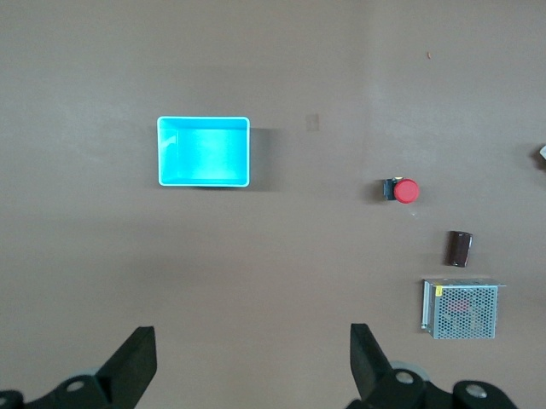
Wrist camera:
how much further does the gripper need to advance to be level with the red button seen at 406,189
Still 35.6 cm.
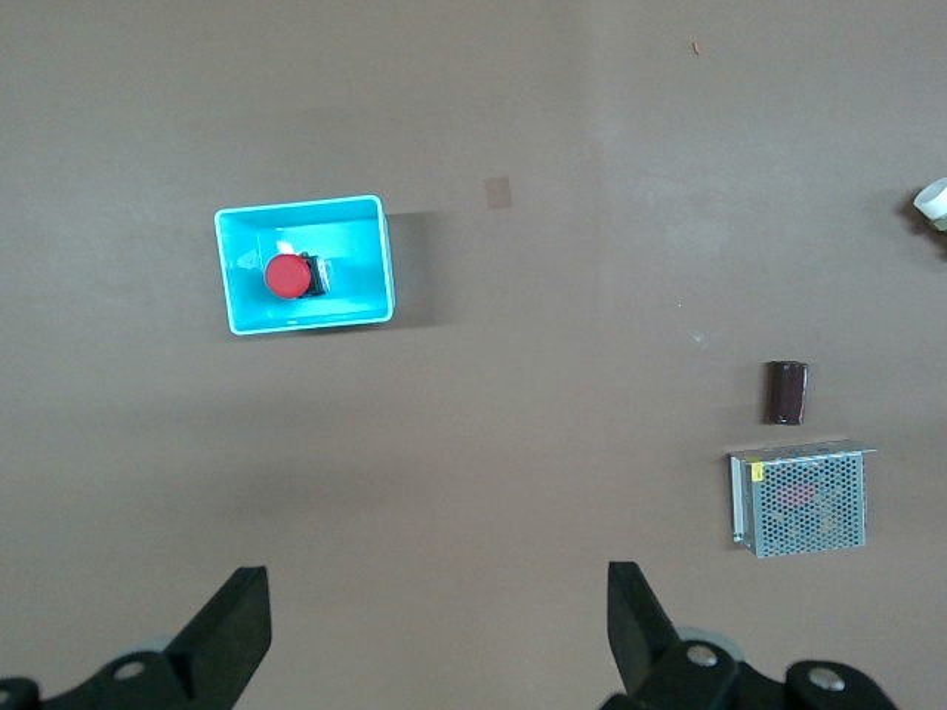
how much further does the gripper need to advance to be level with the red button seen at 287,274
Still 33.2 cm.
